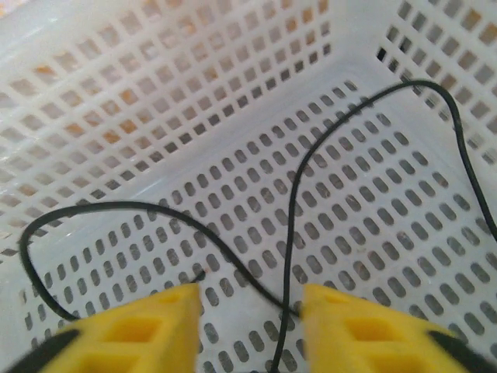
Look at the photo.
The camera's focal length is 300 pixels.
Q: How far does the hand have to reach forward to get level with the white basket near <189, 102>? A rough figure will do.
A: 11 centimetres
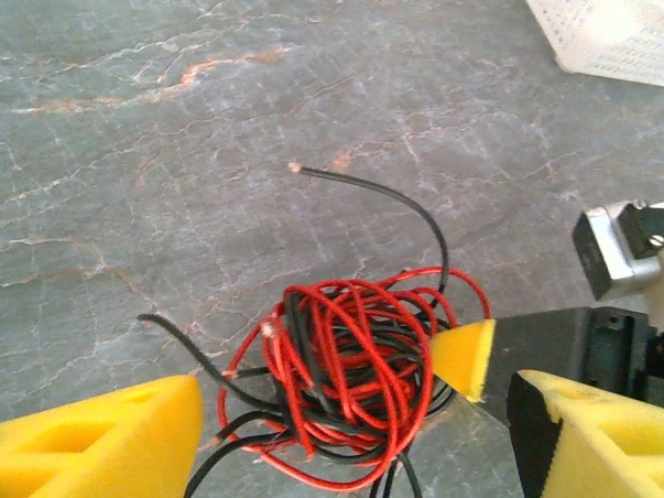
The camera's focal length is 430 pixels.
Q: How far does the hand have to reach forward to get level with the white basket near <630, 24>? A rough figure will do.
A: 36 centimetres
